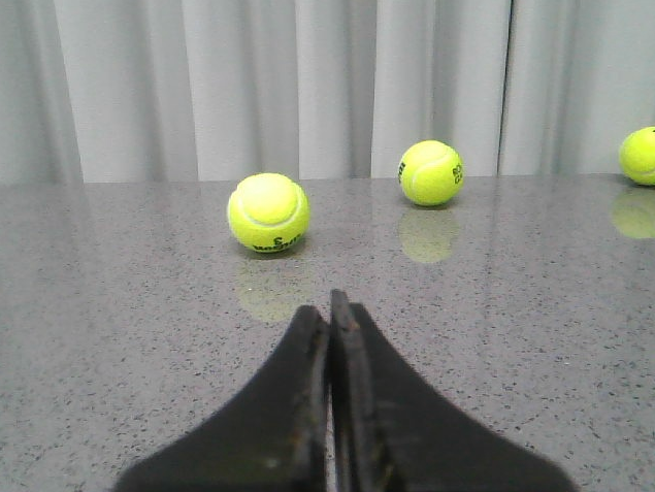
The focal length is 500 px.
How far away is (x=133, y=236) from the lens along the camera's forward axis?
0.51 meters

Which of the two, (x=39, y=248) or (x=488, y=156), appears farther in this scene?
(x=488, y=156)

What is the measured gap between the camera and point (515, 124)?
2.099ft

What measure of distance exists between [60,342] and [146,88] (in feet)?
1.41

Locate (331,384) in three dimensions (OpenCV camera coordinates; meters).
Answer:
(0.001, 0.031, 0.115)

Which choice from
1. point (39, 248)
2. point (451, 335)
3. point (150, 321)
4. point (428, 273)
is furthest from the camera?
point (39, 248)

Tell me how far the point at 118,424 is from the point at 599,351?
26.0cm

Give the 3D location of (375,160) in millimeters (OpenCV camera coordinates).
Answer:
(65, -114, 668)

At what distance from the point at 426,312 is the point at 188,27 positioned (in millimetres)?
474

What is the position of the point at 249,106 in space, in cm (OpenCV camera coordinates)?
(-10.3, -18.2, 65.6)

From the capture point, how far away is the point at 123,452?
0.24 metres

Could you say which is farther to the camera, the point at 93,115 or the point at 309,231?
the point at 93,115

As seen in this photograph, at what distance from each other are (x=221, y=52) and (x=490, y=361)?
50.7 cm

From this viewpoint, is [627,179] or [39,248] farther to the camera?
[627,179]

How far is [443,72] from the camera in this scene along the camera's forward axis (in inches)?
24.89

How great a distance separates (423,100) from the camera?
63.6 centimetres

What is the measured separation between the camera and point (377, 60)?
61.7cm

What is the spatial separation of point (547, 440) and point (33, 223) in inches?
22.16

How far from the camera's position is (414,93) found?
0.63 m

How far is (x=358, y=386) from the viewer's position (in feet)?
0.28

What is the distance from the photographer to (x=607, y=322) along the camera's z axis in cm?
31.7

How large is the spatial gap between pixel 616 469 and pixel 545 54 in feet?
1.74

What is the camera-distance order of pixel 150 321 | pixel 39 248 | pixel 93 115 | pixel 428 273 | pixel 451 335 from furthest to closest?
1. pixel 93 115
2. pixel 39 248
3. pixel 428 273
4. pixel 150 321
5. pixel 451 335
